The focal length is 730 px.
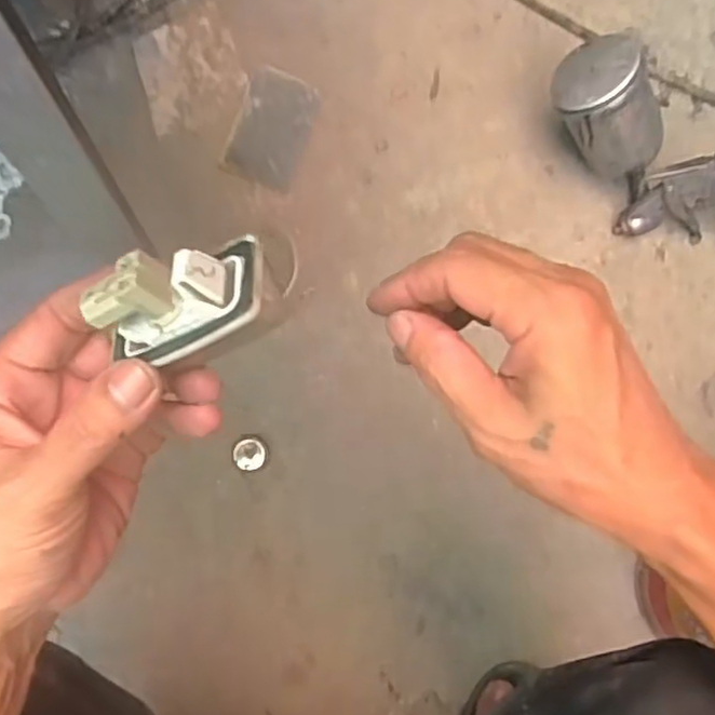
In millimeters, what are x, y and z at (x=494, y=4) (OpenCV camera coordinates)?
(142, -363, 785)

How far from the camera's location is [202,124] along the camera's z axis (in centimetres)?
75.5

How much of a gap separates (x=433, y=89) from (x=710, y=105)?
0.931ft

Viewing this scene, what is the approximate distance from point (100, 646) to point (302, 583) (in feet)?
0.650

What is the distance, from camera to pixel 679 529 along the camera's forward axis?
9.73 inches

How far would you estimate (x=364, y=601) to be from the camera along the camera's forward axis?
66.2 centimetres

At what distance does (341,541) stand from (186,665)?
0.183 metres

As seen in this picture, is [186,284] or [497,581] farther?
[497,581]

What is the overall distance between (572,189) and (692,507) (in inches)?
22.02

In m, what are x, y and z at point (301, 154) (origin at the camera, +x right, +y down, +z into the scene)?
(-0.056, -0.203, 0.756)

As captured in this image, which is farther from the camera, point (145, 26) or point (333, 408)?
point (145, 26)

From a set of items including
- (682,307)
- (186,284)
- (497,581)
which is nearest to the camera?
(186,284)

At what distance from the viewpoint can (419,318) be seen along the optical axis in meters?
0.286

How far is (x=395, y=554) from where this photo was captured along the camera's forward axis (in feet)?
2.188

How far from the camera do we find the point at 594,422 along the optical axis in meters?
0.244

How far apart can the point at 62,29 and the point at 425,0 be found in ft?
1.204

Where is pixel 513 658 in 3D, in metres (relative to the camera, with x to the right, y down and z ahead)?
(0.142, 0.273, 0.636)

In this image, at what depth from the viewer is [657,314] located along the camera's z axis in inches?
28.87

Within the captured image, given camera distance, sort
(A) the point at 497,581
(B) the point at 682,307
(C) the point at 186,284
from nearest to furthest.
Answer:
(C) the point at 186,284, (A) the point at 497,581, (B) the point at 682,307

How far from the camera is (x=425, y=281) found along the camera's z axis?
0.276m

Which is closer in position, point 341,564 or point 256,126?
point 341,564

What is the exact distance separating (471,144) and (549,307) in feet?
1.838

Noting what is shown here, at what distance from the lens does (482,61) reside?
2.546 feet
